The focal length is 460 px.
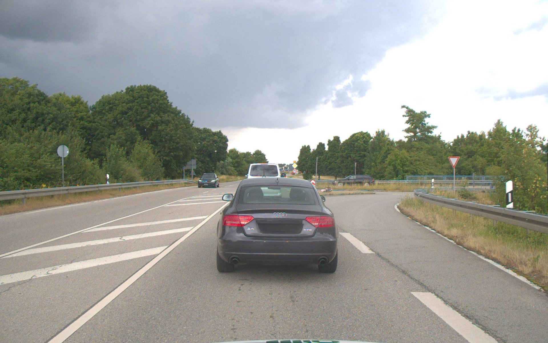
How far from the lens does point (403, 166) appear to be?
185ft

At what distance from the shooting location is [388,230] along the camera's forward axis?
40.3ft

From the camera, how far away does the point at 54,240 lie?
1006cm

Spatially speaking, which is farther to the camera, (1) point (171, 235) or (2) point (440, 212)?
(2) point (440, 212)

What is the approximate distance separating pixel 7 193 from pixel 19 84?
5368cm

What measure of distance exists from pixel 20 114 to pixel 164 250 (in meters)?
45.0

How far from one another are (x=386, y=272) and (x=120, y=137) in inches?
2014

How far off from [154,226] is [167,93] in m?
51.8

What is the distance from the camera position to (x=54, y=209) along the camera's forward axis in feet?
60.5

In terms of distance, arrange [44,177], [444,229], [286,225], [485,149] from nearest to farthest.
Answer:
[286,225], [444,229], [44,177], [485,149]

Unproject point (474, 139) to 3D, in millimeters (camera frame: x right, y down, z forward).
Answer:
(33471, -4721, 78652)

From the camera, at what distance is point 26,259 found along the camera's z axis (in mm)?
7871

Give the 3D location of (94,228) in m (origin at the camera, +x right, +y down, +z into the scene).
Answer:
(-4.86, 1.51, 12.18)

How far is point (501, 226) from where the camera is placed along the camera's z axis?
10609 millimetres

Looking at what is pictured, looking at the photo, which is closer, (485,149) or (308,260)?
(308,260)

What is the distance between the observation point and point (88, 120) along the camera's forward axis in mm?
59367

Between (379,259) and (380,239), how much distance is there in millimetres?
2594

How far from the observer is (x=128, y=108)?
58.1 metres

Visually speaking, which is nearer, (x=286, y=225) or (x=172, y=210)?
(x=286, y=225)

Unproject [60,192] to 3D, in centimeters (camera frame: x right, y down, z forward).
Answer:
(-1011, 106, 2138)

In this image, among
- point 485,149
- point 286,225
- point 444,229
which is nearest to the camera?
point 286,225

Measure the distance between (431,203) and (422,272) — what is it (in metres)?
12.5

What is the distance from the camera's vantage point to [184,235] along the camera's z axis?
36.7 ft
